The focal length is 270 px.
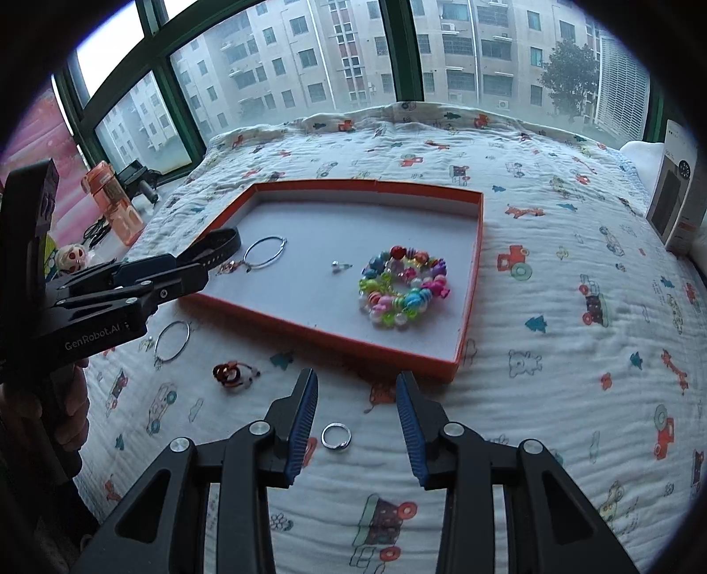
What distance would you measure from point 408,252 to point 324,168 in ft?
0.867

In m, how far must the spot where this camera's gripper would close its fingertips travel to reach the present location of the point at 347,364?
0.059

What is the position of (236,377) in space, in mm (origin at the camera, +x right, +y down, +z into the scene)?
(-92, 56, 190)

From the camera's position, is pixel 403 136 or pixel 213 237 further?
pixel 403 136

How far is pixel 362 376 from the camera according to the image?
18.0 centimetres

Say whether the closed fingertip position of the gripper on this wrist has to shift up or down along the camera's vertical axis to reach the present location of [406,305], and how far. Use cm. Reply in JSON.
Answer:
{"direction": "up", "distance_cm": 3.6}

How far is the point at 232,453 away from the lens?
0.205 feet

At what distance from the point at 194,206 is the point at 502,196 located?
503 millimetres

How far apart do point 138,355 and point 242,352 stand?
0.499 feet

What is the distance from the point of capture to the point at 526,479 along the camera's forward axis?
2.00 inches

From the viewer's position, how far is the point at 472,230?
0.247 m

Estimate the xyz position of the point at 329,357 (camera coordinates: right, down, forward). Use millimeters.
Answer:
(-19, 38, 193)

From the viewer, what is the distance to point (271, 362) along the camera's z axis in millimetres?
199

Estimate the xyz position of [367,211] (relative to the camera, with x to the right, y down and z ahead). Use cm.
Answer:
(1.4, -10.6, 29.4)

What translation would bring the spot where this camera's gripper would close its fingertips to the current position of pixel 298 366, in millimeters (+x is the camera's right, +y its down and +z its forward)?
(-42, 8, 64)

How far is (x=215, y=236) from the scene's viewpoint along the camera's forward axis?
11.50 inches

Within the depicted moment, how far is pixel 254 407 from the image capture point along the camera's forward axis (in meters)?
0.177

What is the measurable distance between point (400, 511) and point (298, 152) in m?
0.547

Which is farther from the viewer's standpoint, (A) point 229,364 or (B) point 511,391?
(A) point 229,364

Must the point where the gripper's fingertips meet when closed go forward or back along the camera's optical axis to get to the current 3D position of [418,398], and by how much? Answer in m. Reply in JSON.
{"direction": "back", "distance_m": 0.037}

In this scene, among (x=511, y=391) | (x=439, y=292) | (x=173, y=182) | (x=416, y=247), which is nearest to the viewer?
(x=511, y=391)

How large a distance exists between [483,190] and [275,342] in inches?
11.58

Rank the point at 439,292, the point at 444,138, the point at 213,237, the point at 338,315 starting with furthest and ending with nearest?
the point at 444,138 → the point at 213,237 → the point at 338,315 → the point at 439,292

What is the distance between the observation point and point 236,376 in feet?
0.625

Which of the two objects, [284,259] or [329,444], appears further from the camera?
[284,259]

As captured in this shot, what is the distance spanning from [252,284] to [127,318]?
0.157 metres

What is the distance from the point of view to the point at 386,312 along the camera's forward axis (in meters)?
0.197
